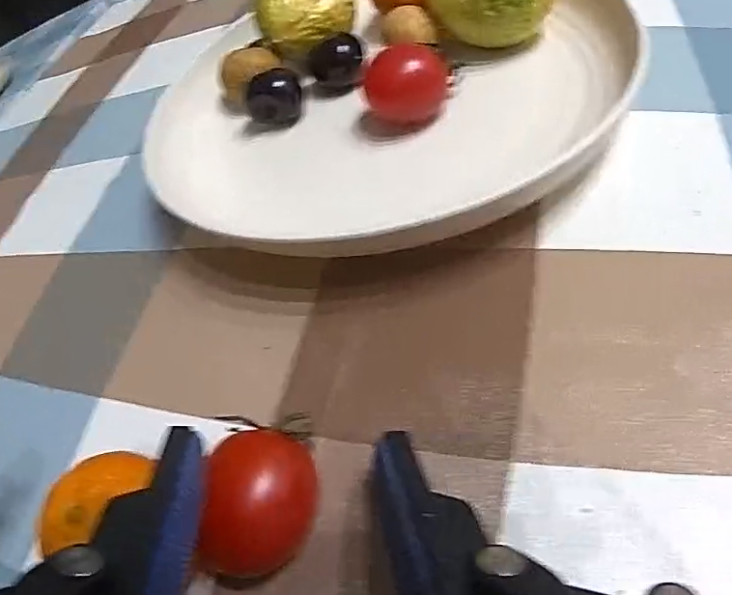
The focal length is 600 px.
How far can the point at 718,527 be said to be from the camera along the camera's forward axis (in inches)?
4.19

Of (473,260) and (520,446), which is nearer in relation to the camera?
(520,446)

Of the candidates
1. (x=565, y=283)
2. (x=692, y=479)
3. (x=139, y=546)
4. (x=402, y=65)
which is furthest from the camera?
(x=402, y=65)

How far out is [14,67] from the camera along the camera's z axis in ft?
2.648

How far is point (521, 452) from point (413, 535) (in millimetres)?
52

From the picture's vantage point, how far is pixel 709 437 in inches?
4.71

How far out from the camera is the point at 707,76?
0.624 ft

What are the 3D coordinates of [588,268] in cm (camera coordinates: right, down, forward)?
(6.2, -0.8, 15.8)

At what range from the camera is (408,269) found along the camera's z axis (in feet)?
0.578

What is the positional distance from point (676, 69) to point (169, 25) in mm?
340

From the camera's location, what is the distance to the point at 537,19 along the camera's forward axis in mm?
208

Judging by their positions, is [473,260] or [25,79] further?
[25,79]

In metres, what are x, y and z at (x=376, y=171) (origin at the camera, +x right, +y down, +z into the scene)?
(0.004, -0.044, 0.203)

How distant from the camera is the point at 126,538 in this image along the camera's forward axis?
0.081m

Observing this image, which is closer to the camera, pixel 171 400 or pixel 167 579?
pixel 167 579

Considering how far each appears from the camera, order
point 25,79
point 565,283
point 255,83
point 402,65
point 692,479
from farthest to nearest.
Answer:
point 25,79 > point 255,83 > point 402,65 > point 565,283 > point 692,479

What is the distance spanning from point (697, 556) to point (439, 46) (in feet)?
0.702

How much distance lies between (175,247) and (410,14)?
132mm

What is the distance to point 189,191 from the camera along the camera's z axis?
208 mm

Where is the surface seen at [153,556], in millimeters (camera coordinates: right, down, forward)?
(-31, 39, 78)

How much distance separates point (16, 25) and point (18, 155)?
90.53 inches

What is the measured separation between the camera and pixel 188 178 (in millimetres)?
215

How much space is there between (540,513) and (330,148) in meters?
0.151
